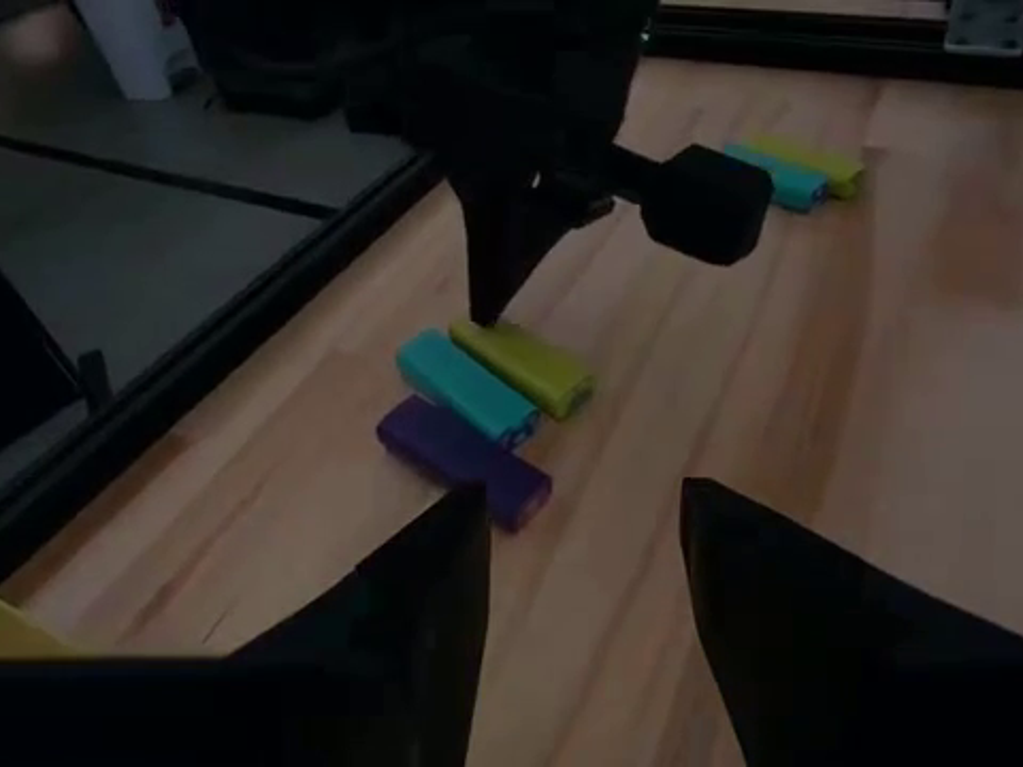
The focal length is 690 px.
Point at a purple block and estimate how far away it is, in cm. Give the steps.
Position in the image: (427, 435)
Endpoints: (447, 484), (481, 435)
Span in pixels = sqrt((481 - 447)^2 + (484 - 435)^2) = 60 px
Actual span ≈ 2.4 cm
Distance from the camera = focal length * actual span / span in pixels = 690 * 2.4 / 60 = 27.6 cm
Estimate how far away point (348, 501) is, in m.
0.280
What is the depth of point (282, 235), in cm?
204.1
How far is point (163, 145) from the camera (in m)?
2.584
